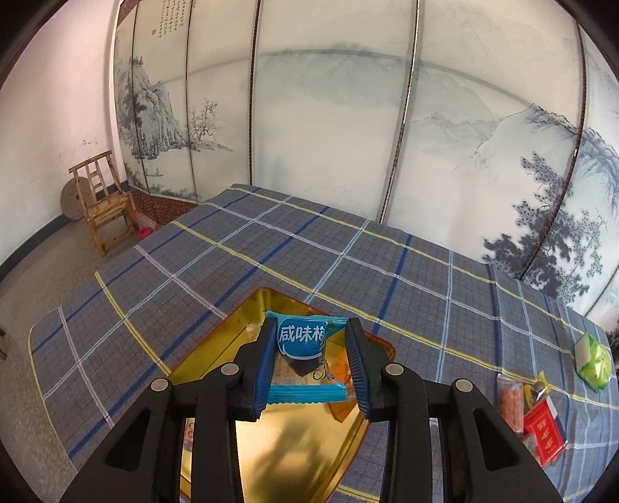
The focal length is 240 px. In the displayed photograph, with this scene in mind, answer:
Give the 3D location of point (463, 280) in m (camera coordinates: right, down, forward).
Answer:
(0.303, 0.036, 0.404)

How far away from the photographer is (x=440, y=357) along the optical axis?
27.3cm

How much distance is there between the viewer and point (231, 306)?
318 millimetres

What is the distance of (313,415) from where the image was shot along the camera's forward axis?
0.700 feet

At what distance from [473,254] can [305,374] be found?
688 millimetres

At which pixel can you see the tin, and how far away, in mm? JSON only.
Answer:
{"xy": [271, 437], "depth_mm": 190}

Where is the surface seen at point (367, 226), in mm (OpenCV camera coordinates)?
(127, -79, 520)

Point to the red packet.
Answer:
(544, 430)

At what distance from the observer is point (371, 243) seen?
46.8 centimetres

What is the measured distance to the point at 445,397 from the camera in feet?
0.204

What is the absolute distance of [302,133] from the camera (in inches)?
25.67

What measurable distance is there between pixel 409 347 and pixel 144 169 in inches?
67.58

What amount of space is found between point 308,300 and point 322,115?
54.0 centimetres

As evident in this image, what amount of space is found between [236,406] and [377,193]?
67.7 centimetres

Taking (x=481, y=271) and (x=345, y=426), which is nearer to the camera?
(x=345, y=426)

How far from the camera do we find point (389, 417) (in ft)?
0.211

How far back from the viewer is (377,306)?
34.1cm

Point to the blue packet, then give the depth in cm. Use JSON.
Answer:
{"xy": [304, 341], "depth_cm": 11.4}

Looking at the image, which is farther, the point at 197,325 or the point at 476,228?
the point at 476,228
